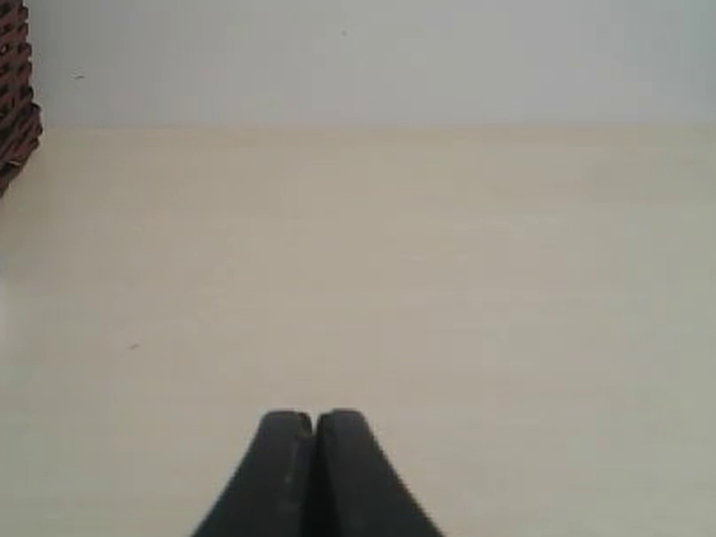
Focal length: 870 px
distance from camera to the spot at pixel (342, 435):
4.3 inches
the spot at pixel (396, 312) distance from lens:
18.7 inches
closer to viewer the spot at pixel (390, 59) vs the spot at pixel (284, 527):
The spot at pixel (284, 527)
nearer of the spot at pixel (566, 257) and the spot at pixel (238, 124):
The spot at pixel (566, 257)
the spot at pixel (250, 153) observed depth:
24.9 inches
